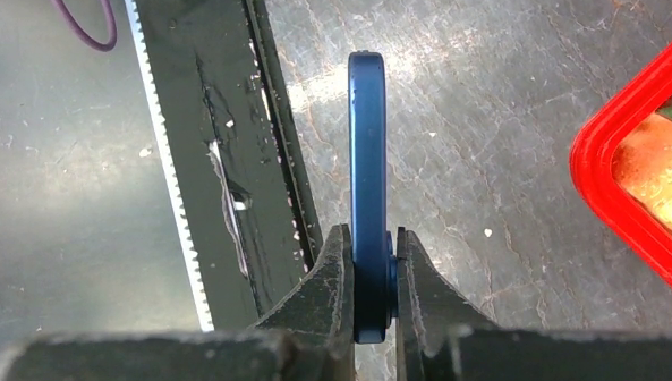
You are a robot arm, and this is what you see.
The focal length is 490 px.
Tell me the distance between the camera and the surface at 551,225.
15.6 inches
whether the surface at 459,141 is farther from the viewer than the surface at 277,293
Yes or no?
no
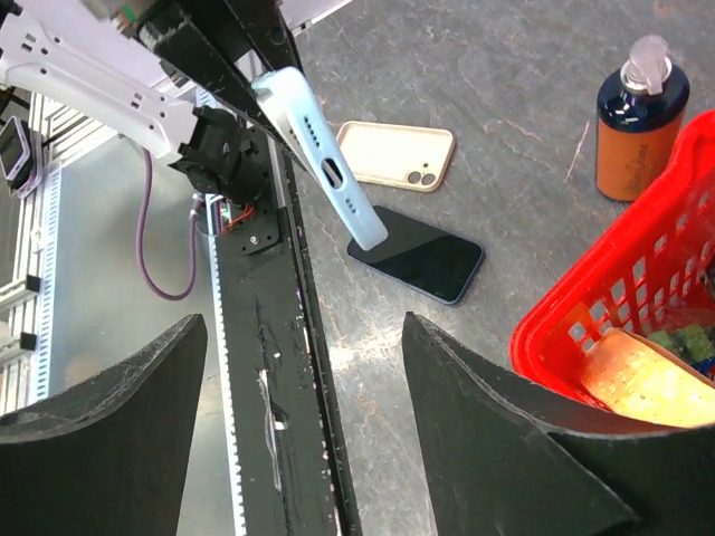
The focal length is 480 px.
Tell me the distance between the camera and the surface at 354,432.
20.0 inches
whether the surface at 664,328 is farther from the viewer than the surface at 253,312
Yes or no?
no
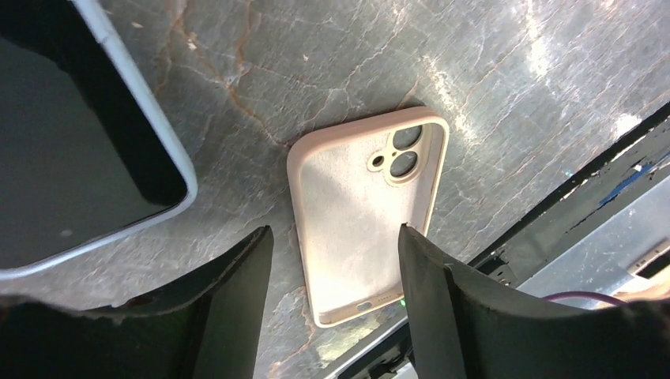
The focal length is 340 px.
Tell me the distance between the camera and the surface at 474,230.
10.2 inches
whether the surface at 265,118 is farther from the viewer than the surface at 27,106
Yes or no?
yes
